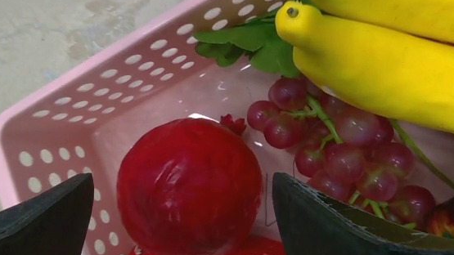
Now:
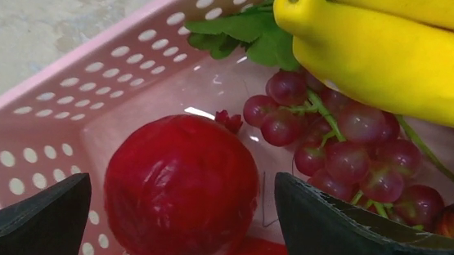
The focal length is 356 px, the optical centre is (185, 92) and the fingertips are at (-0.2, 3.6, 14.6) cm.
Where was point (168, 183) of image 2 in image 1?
[178, 181]
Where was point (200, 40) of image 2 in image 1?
[207, 49]
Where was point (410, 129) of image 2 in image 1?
[403, 133]
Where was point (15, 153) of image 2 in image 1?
[33, 154]
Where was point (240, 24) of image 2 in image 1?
[244, 34]
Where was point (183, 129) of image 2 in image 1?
[191, 131]
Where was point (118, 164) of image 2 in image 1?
[130, 164]
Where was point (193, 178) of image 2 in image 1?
[201, 176]
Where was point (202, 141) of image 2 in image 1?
[209, 142]
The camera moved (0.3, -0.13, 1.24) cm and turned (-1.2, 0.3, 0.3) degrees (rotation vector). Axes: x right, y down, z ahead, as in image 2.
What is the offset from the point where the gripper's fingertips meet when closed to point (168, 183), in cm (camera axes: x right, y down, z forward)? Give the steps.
Same point in image 1: (178, 181)
Lens distortion: small
Without the rotation = (178, 181) rotated by (1.2, -0.3, -0.3) degrees = (177, 173)
Disparity in y = 173 − 183 = -10 px
Pixels from centre = 173 − 92 = 81 px
Depth = (focal length × move down − pixels from centre × move ahead) / disparity = (356 × (-0.13) − 81 × 1.24) / (-10) = (-46.28 − 100.44) / (-10) = -146.72 / (-10) = 14.7 cm
Right of the camera = (x − centre x) × depth / focal length = (168 − 185) × 14.7 / 356 = -0.7 cm
Down from the camera = (y − centre y) × depth / focal length = (183 − 92) × 14.7 / 356 = 3.8 cm
From the fingertips = (right, down, depth) − fingertips = (-0.7, 3.8, 14.7) − (-0.2, 3.6, 14.6) = (-0.5, 0.2, 0.1) cm
Between the fingers? yes
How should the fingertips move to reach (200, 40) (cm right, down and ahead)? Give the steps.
Same point in image 1: (207, 49)
Lens distortion: small
Without the rotation = (207, 49) rotated by (1.2, -0.3, -0.3) degrees = (205, 41)
Disparity in x = 205 − 200 = 5 px, too small to triangulate
Depth ≈ 18.2 cm
Right of the camera = (x − centre x) × depth / focal length = (200 − 185) × 18.2 / 356 = 0.8 cm
Down from the camera = (y − centre y) × depth / focal length = (40 − 92) × 18.2 / 356 = -2.7 cm
From the fingertips = (right, down, depth) − fingertips = (0.8, -2.7, 18.2) − (-0.2, 3.6, 14.6) = (1.0, -6.3, 3.6) cm
Between the fingers? no
